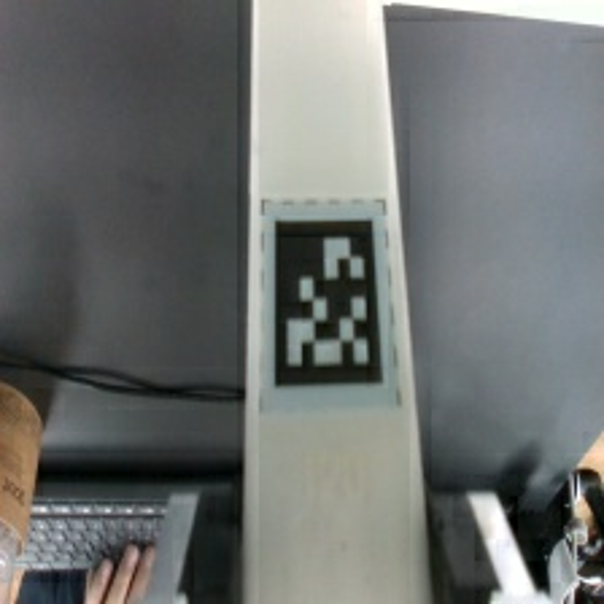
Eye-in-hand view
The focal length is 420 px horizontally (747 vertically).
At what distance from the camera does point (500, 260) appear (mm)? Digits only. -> 331
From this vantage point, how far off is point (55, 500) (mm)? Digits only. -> 445
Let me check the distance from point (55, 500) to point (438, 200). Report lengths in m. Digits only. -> 0.413
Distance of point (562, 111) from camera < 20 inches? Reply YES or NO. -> YES
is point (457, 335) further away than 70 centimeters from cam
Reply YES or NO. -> NO
